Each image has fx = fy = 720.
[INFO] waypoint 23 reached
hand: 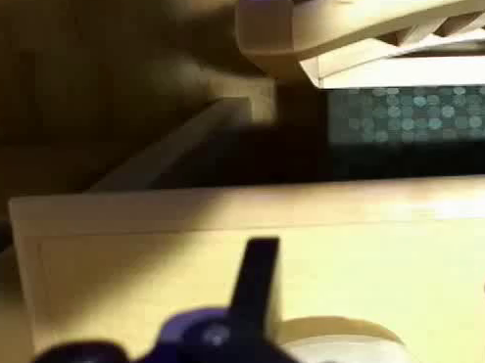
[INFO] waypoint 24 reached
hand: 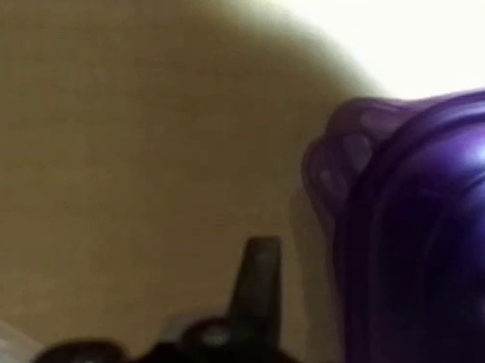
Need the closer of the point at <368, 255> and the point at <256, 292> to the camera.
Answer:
point at <256, 292>
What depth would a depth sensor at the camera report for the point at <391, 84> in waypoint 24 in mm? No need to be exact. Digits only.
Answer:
225
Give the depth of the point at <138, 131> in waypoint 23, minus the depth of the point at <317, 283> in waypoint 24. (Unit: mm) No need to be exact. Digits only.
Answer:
1006
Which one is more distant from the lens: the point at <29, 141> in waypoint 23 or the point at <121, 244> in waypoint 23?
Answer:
point at <29, 141> in waypoint 23
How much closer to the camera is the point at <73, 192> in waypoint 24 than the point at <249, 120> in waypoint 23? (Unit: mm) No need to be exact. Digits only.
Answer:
979
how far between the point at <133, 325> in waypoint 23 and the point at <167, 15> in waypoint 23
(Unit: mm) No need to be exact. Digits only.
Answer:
740
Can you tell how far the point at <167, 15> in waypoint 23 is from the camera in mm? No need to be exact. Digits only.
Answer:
1194
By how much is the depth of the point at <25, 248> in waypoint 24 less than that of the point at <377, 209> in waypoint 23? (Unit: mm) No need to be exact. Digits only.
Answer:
284
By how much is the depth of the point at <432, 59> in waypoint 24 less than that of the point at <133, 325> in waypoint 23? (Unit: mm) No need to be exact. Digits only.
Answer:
337
